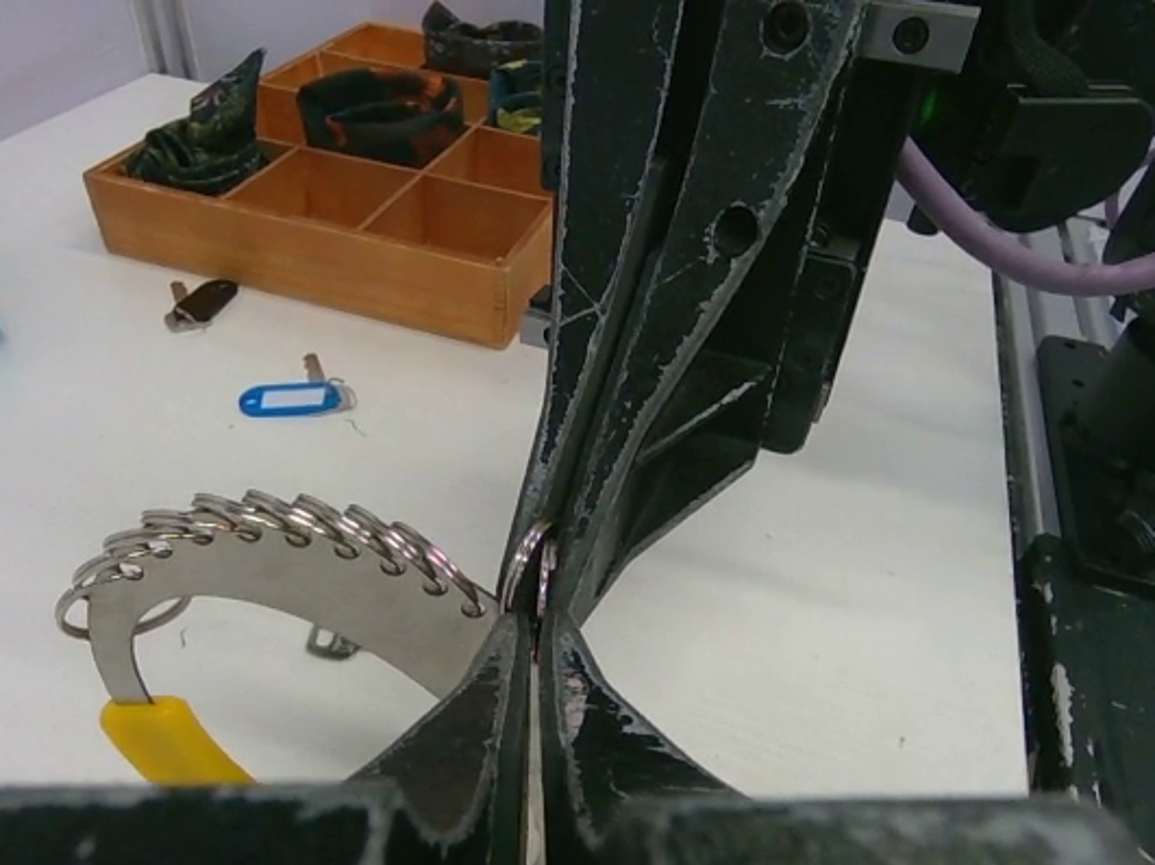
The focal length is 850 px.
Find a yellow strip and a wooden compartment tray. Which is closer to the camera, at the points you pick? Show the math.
Yellow strip: pixel (159, 737), depth ≈ 17.0 cm
Wooden compartment tray: pixel (412, 266), depth ≈ 44.2 cm
Comparison: 17.0 < 44.2
Closer: yellow strip
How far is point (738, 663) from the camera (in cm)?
32.4
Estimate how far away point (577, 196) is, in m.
0.150
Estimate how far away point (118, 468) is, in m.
0.379
